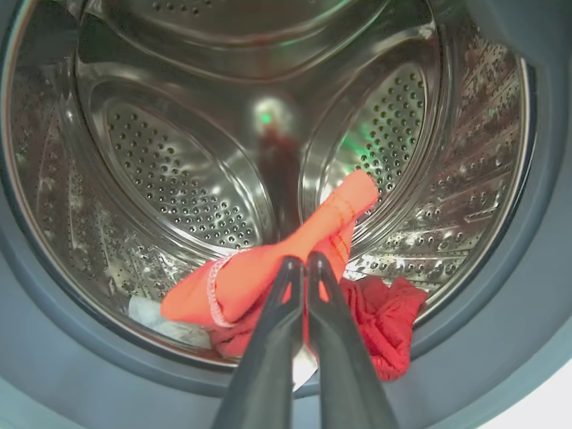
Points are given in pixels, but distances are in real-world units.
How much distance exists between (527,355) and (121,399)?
241 mm

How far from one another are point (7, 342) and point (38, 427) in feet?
0.148

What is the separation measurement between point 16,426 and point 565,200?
0.953 feet

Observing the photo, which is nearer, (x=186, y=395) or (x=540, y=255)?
(x=540, y=255)

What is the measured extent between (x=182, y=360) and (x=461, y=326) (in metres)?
0.205

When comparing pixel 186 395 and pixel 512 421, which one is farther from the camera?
pixel 186 395

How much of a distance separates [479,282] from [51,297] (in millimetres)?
280

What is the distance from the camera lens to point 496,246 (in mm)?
199

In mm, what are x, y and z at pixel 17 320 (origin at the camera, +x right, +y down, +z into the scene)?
(-145, 58, 173)

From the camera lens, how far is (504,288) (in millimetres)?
185

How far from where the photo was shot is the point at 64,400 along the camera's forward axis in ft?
0.575

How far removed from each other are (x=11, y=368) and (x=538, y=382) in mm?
267

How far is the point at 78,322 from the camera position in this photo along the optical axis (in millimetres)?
218

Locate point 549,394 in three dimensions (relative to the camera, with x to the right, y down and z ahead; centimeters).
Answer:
(14.6, 10.0, 16.3)

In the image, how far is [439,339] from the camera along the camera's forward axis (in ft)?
0.717

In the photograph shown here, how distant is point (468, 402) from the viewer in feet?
0.583

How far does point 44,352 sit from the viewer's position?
18.2 cm

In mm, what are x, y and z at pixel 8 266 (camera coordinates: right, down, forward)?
(-153, 29, 177)

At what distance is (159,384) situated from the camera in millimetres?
230

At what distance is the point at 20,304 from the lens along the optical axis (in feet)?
0.591
